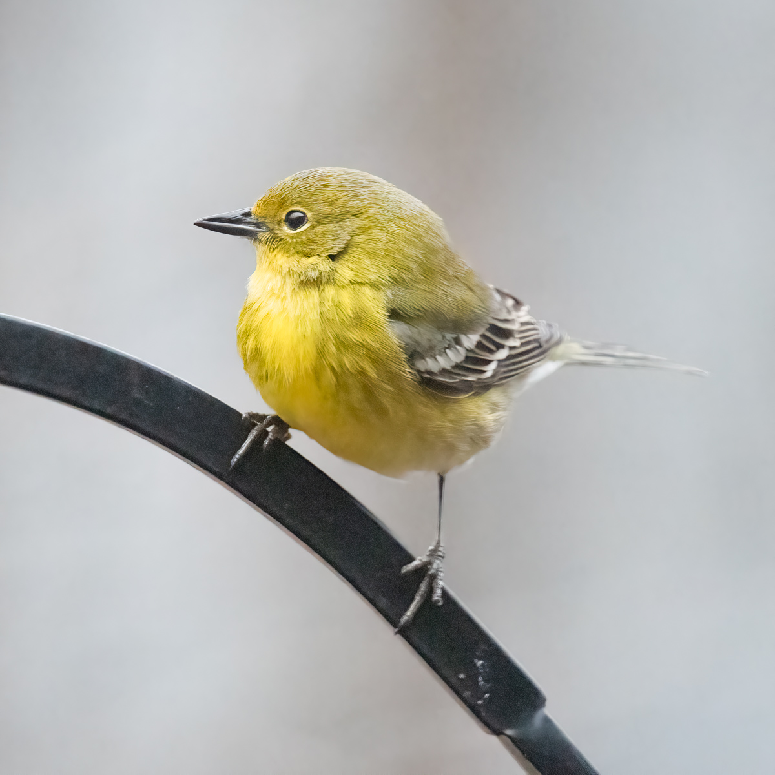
Prompt: What's the actual width across the bird @ (384, 333)?
A. 4.0 centimetres B. 7.9 centimetres C. 5.6 centimetres D. 2.8 centimetres
Response: C

Prompt: Work out how far the bird @ (384, 333) is from the camera's viewpoint.
A. 44.7 centimetres B. 20.6 centimetres C. 9.5 centimetres D. 96.9 centimetres
Response: B

